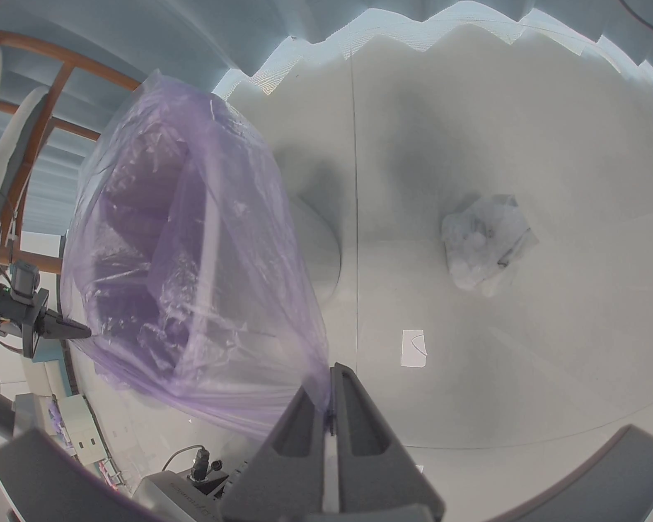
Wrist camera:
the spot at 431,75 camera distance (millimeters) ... 273
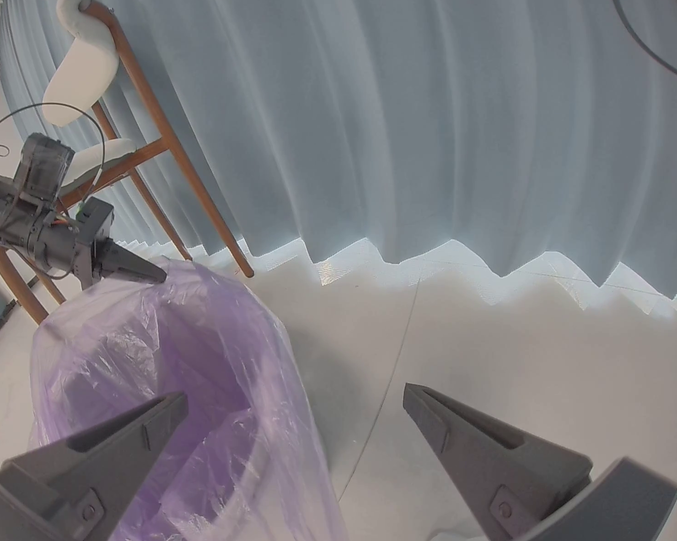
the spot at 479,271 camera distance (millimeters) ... 462
